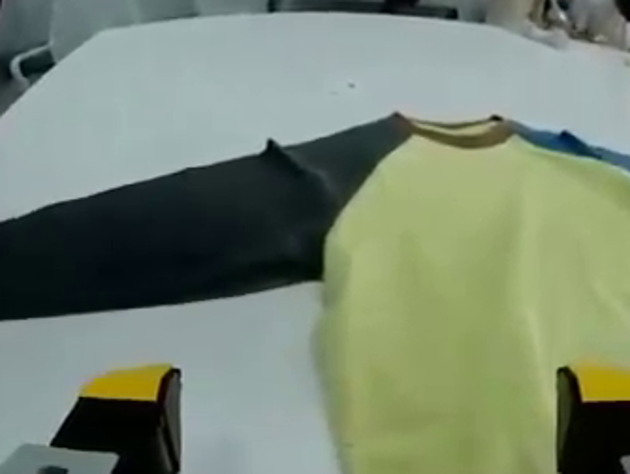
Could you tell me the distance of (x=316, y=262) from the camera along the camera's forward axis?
221 mm

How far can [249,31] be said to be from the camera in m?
0.713

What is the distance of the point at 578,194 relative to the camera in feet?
0.917

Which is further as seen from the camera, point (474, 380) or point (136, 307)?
point (136, 307)

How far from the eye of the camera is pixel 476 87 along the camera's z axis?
49.3 centimetres

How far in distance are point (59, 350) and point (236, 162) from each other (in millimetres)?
193

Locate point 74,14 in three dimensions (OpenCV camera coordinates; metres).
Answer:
(-1.477, -1.222, 1.761)

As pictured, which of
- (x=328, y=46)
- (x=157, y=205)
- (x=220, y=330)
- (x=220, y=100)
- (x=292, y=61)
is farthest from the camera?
(x=328, y=46)

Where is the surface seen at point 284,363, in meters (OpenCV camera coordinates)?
(-0.015, 0.058, 0.178)

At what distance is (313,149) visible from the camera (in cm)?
32.3

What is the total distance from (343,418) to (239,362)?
0.178ft

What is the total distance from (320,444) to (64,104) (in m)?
0.491

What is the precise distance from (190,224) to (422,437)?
180 millimetres

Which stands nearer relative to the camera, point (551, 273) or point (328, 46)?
point (551, 273)

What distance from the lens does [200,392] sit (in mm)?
164

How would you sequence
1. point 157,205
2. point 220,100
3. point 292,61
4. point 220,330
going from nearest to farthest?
point 220,330 < point 157,205 < point 220,100 < point 292,61

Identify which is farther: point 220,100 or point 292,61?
point 292,61

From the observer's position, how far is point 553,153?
0.332 meters

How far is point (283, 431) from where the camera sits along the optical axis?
15.2cm

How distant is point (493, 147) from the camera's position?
0.336 m

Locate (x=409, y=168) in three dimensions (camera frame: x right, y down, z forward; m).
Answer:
(0.072, -0.053, 0.300)

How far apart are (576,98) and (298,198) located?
52.0cm

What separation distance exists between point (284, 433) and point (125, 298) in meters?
0.112
